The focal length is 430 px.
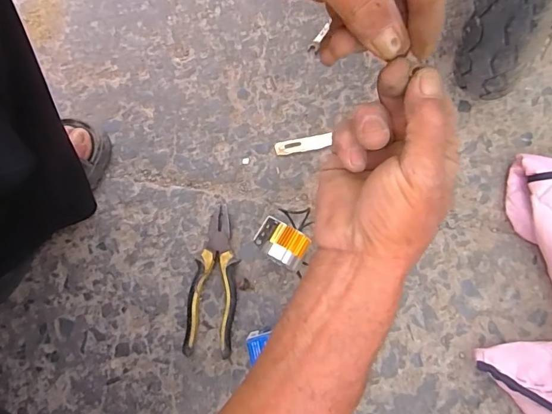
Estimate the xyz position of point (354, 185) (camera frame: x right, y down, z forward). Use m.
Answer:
(0.050, -0.013, 0.276)

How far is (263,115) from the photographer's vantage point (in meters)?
0.623

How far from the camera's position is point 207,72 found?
63.8 cm

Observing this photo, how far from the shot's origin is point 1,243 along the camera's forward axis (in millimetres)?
455

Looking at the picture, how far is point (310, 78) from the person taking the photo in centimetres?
63.3

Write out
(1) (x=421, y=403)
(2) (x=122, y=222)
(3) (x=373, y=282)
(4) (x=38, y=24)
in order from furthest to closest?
(4) (x=38, y=24) → (2) (x=122, y=222) → (1) (x=421, y=403) → (3) (x=373, y=282)

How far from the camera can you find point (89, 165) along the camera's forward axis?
0.586 metres

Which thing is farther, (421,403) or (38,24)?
(38,24)

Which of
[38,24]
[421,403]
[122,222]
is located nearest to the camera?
[421,403]

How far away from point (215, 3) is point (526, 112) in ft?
1.589

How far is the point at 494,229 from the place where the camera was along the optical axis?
1.927 ft

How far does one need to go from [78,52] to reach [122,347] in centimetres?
43.1

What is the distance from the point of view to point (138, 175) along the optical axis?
608mm

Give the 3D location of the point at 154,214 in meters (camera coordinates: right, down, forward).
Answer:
(-0.166, 0.010, 0.595)

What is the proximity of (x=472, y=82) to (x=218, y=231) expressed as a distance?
0.349 metres

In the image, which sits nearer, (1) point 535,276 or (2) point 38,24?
(1) point 535,276

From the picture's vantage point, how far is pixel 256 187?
23.71 inches

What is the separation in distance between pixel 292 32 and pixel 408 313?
0.435 m

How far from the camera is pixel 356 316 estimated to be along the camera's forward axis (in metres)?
0.254

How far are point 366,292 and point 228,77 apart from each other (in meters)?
0.468

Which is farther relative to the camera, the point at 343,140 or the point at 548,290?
the point at 548,290

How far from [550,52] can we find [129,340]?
2.343 feet

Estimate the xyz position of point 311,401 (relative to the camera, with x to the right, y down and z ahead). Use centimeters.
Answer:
(2.0, 11.2, 25.0)
